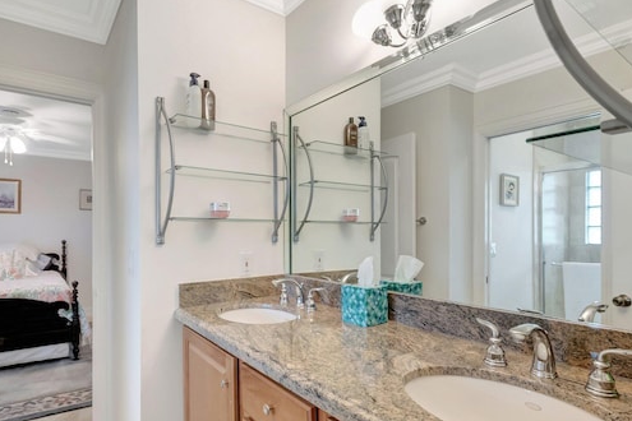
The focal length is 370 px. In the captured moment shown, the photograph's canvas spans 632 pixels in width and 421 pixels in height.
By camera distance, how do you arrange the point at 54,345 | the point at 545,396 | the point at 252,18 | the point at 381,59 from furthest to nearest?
the point at 54,345, the point at 252,18, the point at 381,59, the point at 545,396

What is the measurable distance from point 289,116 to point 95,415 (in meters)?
2.14

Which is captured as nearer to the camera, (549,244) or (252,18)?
(549,244)

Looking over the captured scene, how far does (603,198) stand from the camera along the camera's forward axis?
39.9 inches

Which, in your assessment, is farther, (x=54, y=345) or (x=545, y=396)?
(x=54, y=345)

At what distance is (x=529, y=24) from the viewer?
1.17 m

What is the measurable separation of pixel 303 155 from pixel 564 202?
123cm

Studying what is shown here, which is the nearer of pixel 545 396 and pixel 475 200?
pixel 545 396

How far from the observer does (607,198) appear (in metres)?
1.01

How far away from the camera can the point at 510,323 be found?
45.0 inches

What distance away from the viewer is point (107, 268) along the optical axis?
212 centimetres

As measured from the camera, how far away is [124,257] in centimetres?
177

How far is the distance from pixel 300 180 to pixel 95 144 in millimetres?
1310

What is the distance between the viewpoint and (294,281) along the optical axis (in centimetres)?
185

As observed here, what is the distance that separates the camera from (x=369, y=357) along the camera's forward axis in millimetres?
1041

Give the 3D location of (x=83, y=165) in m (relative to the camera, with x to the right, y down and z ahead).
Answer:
(-3.68, -0.71, 5.51)

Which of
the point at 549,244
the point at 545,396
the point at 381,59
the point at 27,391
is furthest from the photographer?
the point at 27,391

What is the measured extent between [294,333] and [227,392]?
301 millimetres

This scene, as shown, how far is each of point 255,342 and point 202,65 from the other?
1.32m

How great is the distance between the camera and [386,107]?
160 centimetres

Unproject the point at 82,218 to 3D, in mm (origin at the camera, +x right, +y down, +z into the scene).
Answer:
(-3710, 132, 5503)

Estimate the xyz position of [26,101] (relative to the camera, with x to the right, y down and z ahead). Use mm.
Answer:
(-2691, -1012, 3207)

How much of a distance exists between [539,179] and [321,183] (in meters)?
1.03
